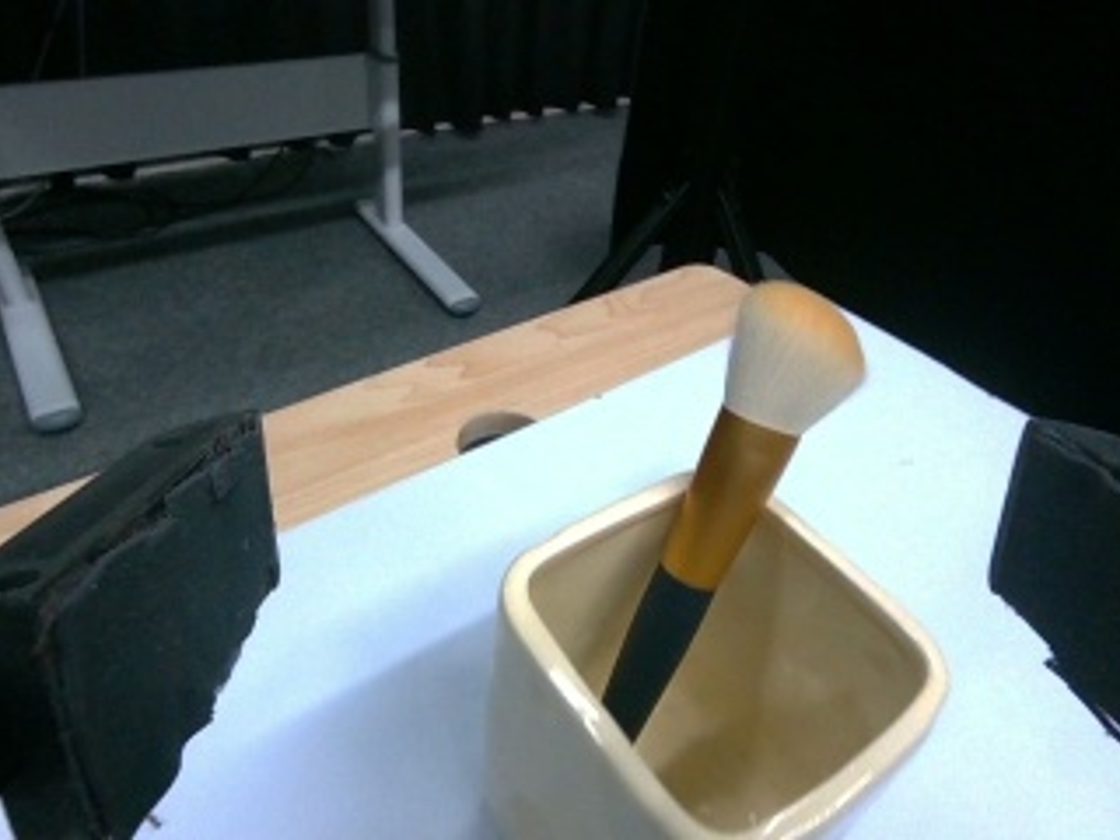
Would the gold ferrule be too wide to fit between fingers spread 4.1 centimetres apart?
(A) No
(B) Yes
(A) No

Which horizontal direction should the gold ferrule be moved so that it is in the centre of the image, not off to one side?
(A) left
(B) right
(A) left

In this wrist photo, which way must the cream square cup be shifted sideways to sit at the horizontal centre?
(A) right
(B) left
(B) left

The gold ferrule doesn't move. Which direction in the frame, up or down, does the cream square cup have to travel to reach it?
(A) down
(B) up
(B) up

